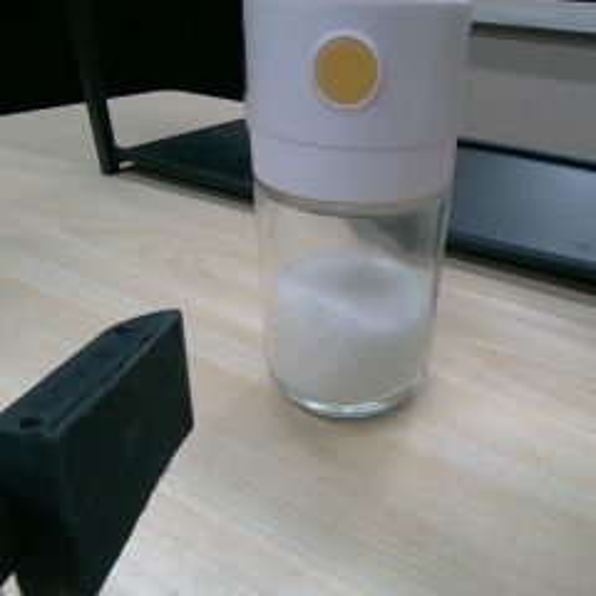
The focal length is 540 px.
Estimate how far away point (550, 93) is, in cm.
150.9
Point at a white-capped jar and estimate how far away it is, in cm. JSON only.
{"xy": [353, 60], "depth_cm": 12.1}
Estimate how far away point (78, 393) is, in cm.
6.5
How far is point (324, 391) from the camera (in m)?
0.18
